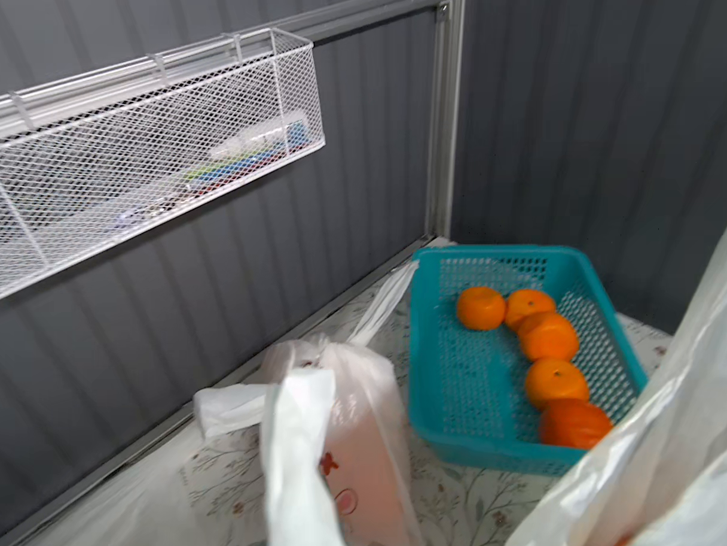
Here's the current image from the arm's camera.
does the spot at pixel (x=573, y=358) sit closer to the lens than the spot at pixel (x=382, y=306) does Nope
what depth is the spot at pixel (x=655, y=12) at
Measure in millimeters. 563
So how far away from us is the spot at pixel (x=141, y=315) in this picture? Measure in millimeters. 530
